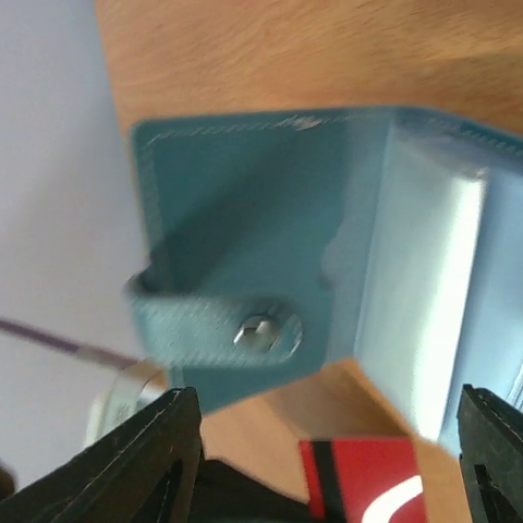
Question: Suppose the red credit card at <362, 479> and a cup placed at the exact middle of the image trade positions. Which way does the cup travel, right or left?
a) right
b) left
Answer: a) right

Question: Dragging the red credit card at <362, 479> to the right in the image: away from the centre or toward the centre?
a) toward the centre
b) away from the centre
Answer: b) away from the centre

